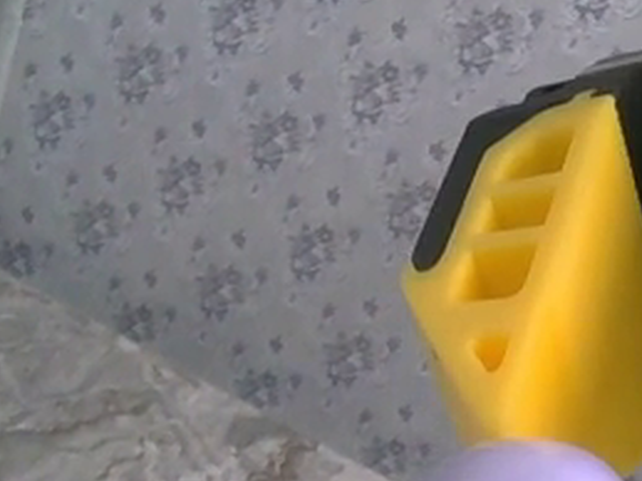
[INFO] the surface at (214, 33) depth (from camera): 75.5 cm
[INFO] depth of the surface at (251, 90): 75.1 cm
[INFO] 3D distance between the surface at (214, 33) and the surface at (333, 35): 9.3 cm
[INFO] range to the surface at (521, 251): 12.7 cm
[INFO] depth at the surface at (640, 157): 14.6 cm
